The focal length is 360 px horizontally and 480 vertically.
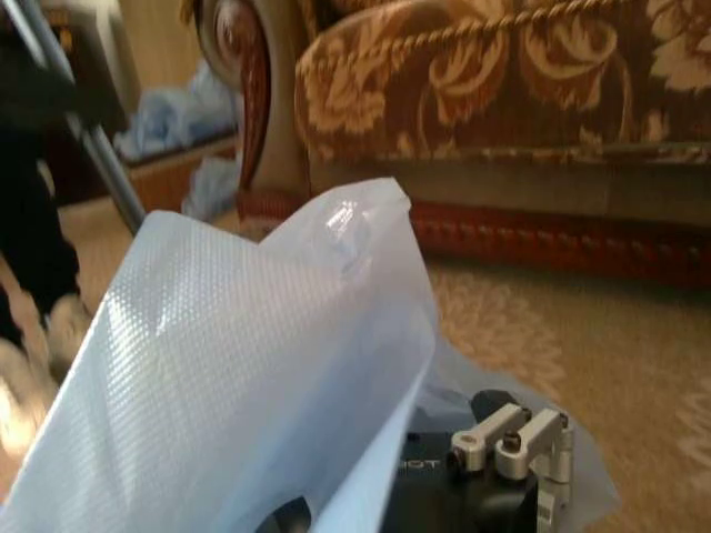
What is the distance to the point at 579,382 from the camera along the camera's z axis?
2.053ft

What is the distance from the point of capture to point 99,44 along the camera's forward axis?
1.785 m

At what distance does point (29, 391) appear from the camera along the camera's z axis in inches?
25.04

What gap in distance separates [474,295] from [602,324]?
0.253 metres

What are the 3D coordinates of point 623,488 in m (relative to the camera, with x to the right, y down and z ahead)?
(0.361, 0.220, 0.488)

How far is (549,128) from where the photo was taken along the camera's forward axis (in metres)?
0.589

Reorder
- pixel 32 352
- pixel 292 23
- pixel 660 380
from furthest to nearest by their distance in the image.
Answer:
pixel 292 23, pixel 32 352, pixel 660 380

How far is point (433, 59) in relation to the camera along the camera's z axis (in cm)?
64.9

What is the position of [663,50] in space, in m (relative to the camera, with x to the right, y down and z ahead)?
(0.428, -0.234, 0.505)

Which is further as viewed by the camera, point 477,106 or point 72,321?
point 72,321

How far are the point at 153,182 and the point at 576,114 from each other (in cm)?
135.0

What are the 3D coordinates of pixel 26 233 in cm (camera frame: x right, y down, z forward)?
(-63.4, -5.6, 68.2)

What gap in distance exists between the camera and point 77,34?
5.578 feet

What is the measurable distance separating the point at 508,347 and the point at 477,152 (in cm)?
29.0

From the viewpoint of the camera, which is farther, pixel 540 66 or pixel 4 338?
pixel 4 338

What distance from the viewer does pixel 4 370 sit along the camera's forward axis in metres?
0.631

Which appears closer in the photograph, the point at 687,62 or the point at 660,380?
the point at 687,62

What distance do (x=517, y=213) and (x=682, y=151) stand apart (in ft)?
0.872

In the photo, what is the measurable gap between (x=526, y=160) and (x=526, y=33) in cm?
15.1

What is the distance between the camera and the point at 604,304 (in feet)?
2.495

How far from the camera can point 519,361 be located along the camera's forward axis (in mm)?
681

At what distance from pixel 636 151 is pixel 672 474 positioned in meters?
0.352

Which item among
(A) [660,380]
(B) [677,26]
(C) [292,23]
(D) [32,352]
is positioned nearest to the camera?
(B) [677,26]
